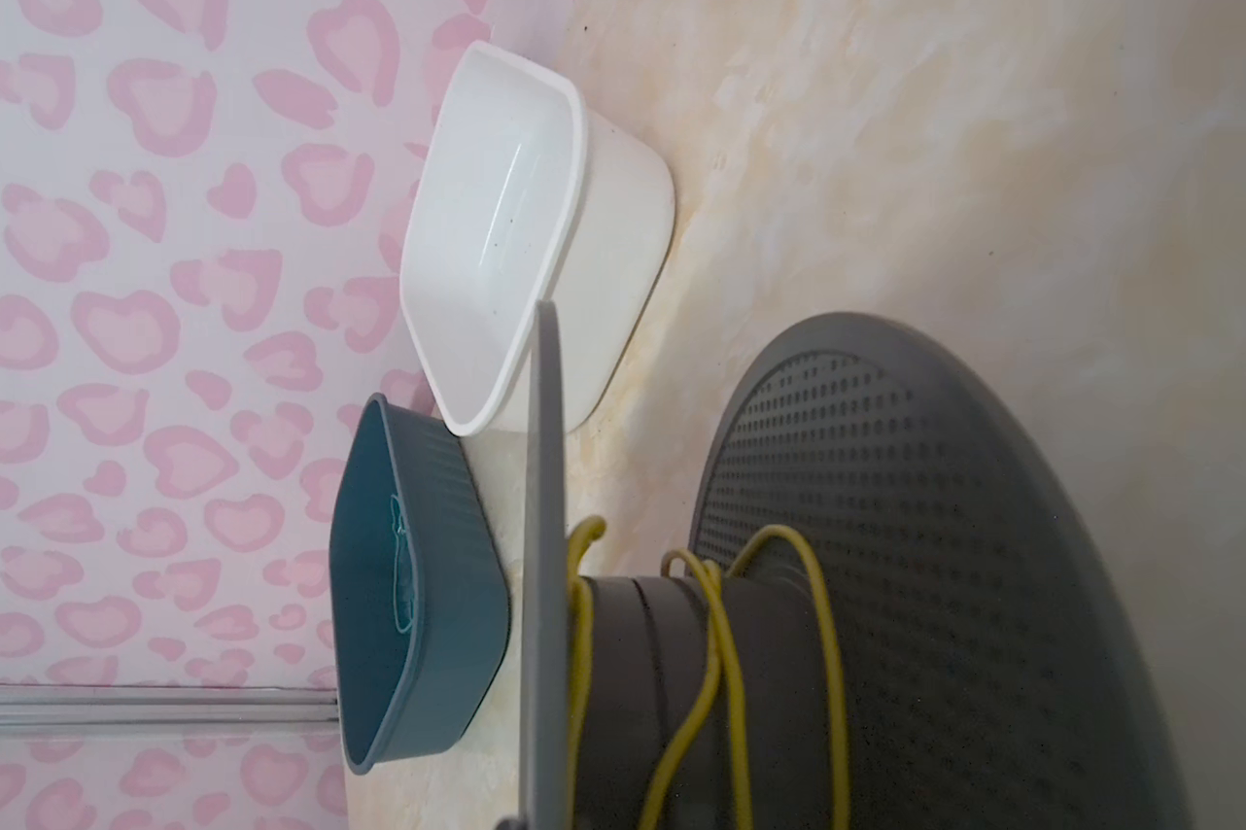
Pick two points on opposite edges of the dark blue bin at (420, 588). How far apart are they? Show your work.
True size ≈ 21.8 cm
Opposite edges: (406, 410), (431, 752)
Size in pixels = √((431 − 406)² + (752 − 410)²) = 343 px
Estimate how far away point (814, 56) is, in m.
0.246
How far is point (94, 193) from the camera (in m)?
0.456
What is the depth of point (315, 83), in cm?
45.7
